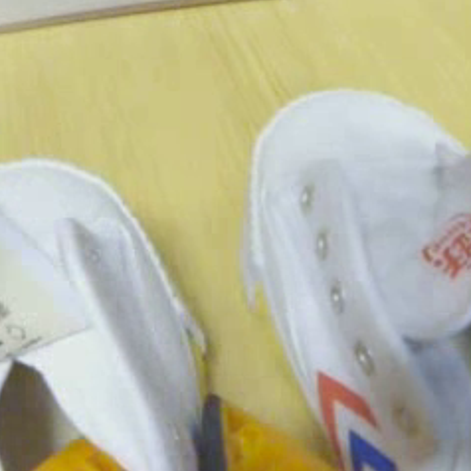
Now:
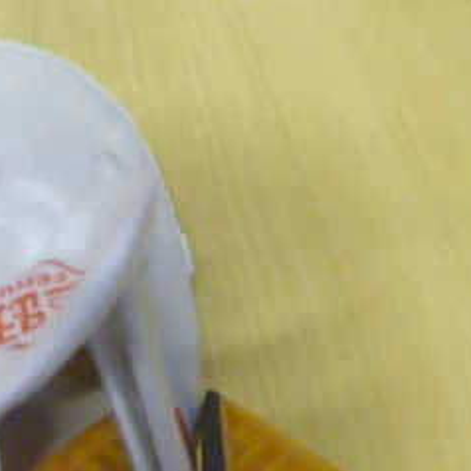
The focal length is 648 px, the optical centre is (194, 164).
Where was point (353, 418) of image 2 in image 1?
out of view
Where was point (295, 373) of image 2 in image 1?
out of view
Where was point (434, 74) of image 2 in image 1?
out of view
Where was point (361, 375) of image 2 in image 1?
out of view
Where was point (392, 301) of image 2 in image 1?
out of view
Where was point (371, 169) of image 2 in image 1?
out of view
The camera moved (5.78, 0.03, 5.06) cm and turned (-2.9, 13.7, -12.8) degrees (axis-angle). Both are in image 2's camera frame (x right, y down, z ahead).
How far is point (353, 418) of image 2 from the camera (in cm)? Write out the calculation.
Same point in image 1: out of view, so can't triangulate
Depth ~ 18.2 cm
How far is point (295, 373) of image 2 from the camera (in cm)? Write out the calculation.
Same point in image 1: out of view, so can't triangulate
Depth ~ 18.7 cm
